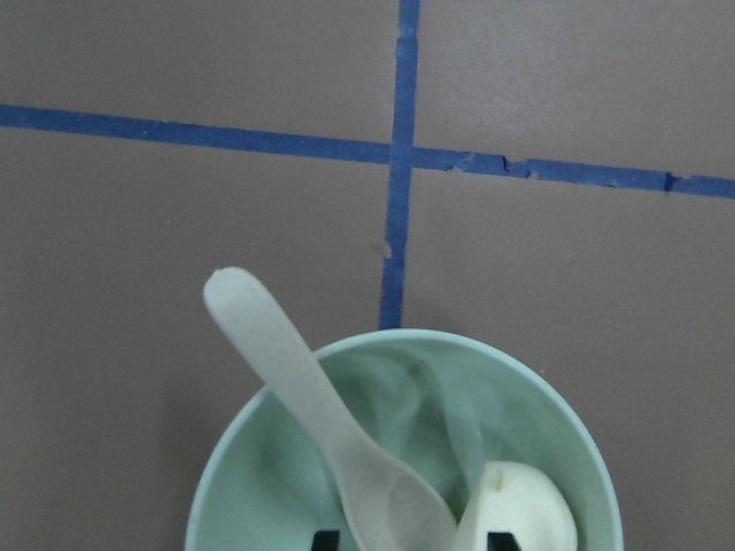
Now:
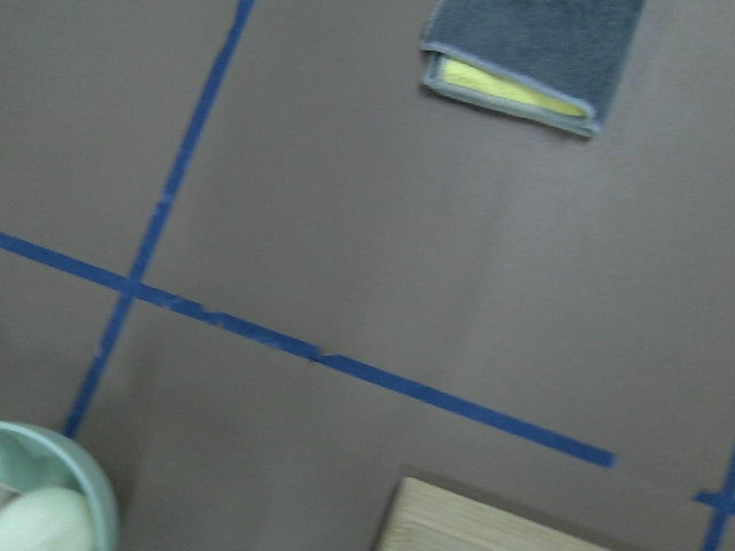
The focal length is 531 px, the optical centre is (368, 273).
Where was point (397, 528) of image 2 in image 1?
out of view
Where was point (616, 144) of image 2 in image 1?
out of view
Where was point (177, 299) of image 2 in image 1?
[469, 156]
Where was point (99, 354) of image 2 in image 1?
[390, 253]
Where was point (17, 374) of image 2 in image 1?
[283, 311]
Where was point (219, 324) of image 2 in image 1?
[535, 174]
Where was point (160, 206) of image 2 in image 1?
[402, 41]
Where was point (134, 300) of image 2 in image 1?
[413, 171]
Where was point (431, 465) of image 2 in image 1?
out of view
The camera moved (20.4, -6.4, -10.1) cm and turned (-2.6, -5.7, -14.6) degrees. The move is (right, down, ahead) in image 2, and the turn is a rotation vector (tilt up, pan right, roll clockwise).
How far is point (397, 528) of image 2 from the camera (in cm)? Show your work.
Match in image 1: out of view, so can't triangulate
Estimated depth ≈ 30.8 cm
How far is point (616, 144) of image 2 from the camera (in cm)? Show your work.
Match in image 1: out of view, so can't triangulate
Estimated depth ≈ 34.3 cm
